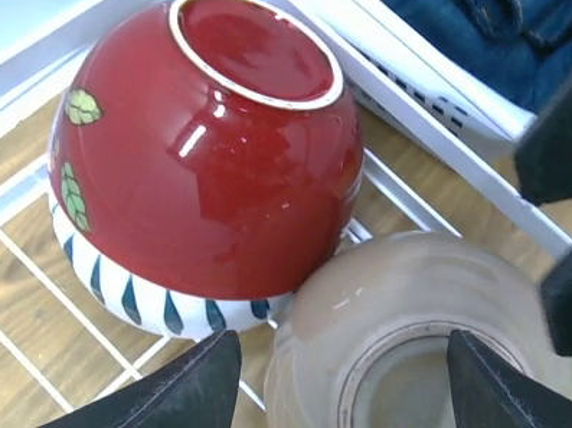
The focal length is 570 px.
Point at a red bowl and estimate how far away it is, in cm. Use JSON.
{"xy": [206, 140], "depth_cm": 16.6}
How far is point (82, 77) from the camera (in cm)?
17.2
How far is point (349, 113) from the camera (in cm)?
19.3
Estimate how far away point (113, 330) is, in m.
0.265
